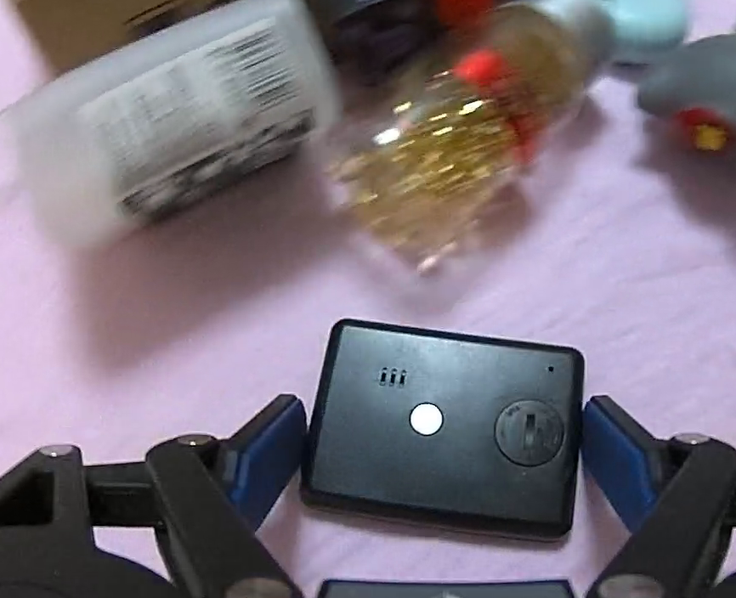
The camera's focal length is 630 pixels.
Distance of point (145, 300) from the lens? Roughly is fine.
7 inches
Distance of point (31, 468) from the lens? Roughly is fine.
3 inches
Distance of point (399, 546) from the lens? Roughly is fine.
6 inches
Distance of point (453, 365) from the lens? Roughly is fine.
6 inches
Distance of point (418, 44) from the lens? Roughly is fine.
7 inches
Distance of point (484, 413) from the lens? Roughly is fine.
6 inches
